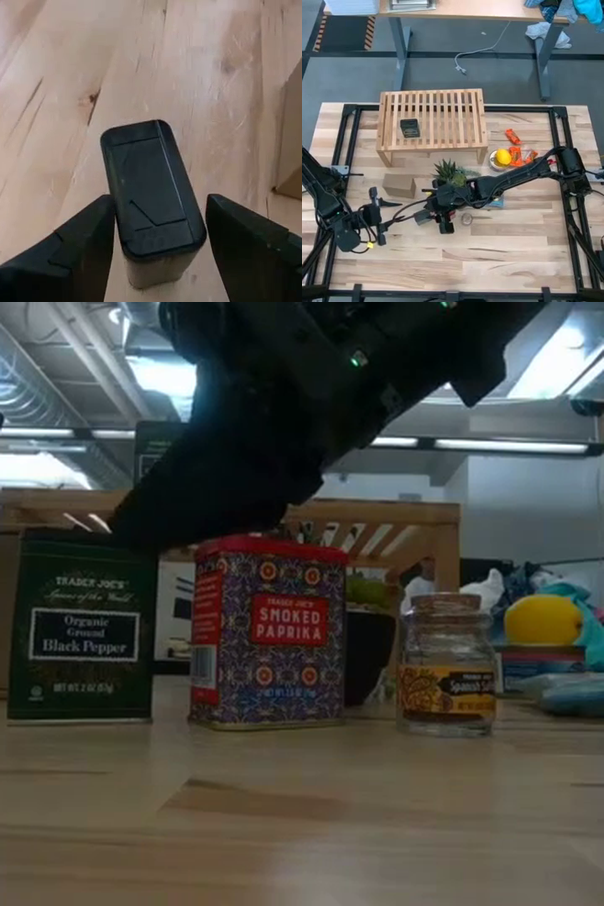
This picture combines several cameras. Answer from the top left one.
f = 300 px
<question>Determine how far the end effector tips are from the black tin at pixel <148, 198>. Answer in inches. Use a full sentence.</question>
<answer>From the end effector fingertips to the black tin at pixel <148, 198> it is 0.3 inches.</answer>
